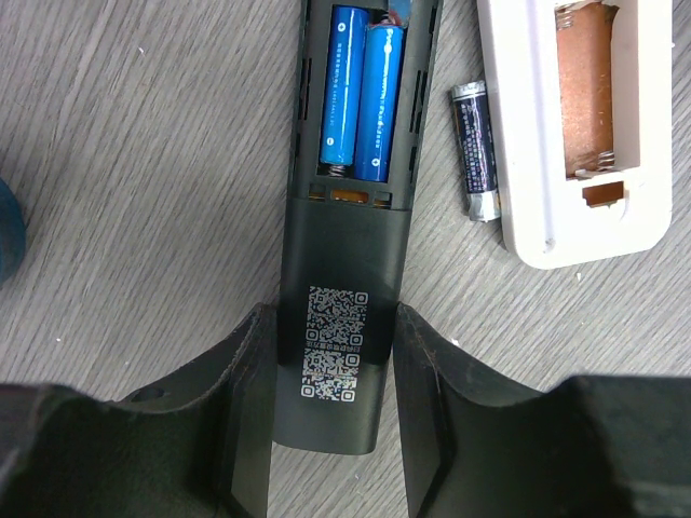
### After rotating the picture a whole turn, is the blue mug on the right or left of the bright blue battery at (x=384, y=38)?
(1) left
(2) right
(1) left

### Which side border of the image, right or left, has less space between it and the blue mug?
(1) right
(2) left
(2) left

